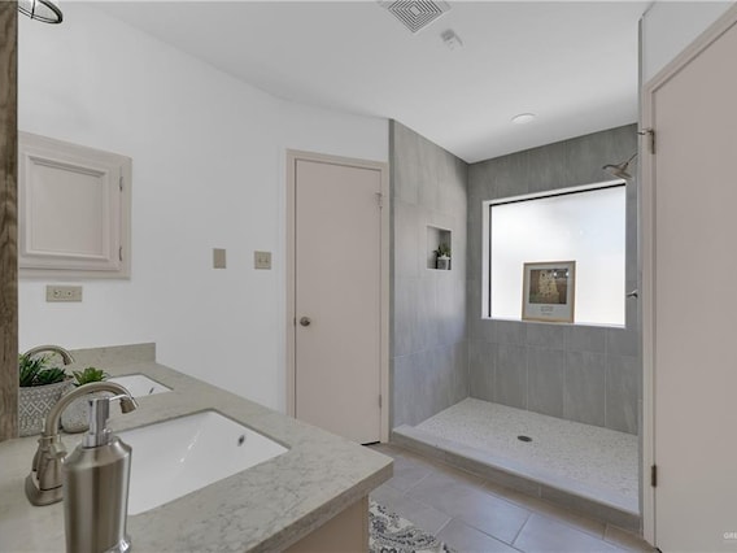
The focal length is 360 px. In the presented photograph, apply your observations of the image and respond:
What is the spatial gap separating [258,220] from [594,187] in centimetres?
271

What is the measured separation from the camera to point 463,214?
3665 mm

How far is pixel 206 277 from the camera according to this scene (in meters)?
2.05

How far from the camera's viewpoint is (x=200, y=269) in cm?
202

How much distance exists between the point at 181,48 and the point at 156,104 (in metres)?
0.35

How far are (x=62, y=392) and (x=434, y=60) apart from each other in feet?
7.12

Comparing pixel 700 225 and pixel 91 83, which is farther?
pixel 91 83

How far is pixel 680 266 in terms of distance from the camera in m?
1.38

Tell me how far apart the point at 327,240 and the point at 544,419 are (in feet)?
7.92

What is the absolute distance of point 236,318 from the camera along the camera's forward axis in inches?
85.6

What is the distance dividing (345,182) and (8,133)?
91.0 inches

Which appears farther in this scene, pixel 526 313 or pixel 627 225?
pixel 526 313

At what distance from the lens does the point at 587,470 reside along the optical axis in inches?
89.1

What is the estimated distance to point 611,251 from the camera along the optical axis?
9.57ft

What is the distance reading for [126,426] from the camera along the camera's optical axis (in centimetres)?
97

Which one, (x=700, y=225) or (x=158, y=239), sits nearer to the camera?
(x=700, y=225)

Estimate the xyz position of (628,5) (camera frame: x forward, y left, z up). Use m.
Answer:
(1.59, -1.18, 1.22)

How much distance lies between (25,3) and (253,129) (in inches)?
45.9

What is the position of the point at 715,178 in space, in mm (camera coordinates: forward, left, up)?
(1229, -1230, 347)

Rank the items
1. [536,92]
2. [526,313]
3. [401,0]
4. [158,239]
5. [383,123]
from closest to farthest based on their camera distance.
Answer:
1. [401,0]
2. [158,239]
3. [536,92]
4. [383,123]
5. [526,313]

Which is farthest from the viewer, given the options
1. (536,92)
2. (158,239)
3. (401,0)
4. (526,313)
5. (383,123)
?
(526,313)

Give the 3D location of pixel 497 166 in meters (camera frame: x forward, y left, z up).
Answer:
(3.50, -1.27, 1.08)

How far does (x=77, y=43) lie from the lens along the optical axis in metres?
1.61
